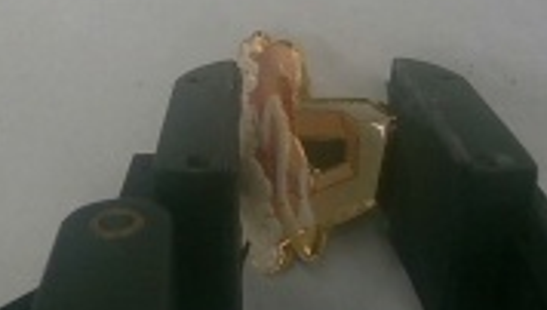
- small gold trinket position in the image: (308, 164)
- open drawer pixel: not in view
